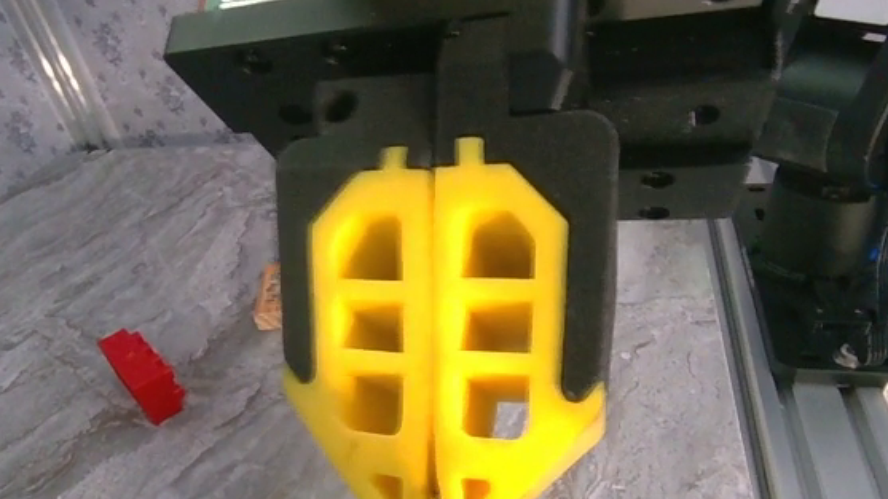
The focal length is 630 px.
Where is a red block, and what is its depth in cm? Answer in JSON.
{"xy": [147, 377], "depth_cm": 36.0}
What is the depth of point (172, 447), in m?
0.356
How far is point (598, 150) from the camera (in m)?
0.087
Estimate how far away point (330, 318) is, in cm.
9.9
